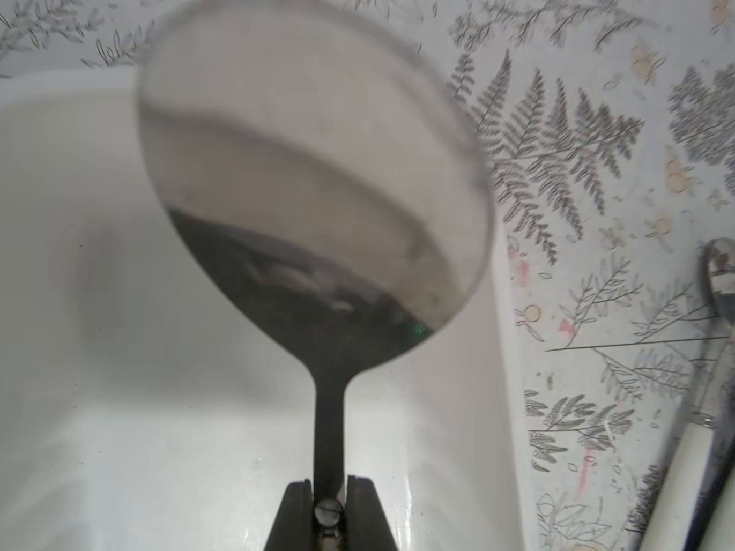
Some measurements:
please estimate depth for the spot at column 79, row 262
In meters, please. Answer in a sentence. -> The spot at column 79, row 262 has a depth from the camera of 0.129 metres.
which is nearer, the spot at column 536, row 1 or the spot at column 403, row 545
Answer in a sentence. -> Measured from the camera, the closer of the spot at column 536, row 1 and the spot at column 403, row 545 is the spot at column 403, row 545.
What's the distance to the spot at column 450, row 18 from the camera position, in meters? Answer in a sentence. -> Looking through the camera, the spot at column 450, row 18 is about 0.187 metres away.
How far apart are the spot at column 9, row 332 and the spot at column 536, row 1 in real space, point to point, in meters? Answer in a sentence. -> Taking depth into account, the spot at column 9, row 332 and the spot at column 536, row 1 are 0.267 metres apart.
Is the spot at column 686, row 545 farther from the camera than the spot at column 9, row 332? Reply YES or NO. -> YES.
